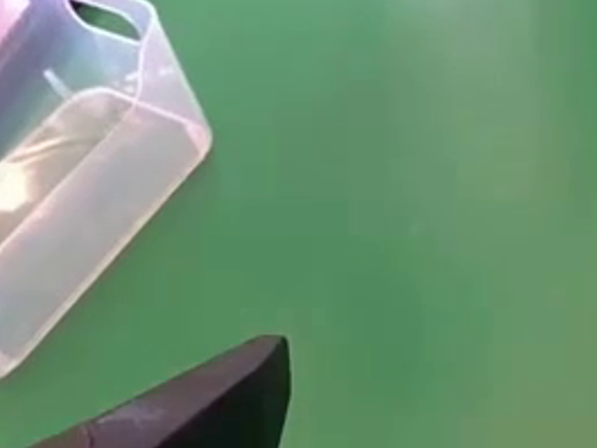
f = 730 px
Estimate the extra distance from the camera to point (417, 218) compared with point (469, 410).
approx. 6.6 centimeters

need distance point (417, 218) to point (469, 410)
approx. 10.3 centimeters

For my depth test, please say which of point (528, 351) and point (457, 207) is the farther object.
point (457, 207)

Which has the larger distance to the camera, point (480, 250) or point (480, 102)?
point (480, 102)

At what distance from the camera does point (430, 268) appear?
approx. 33.1 centimeters

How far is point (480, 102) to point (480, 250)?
approx. 9.4 centimeters

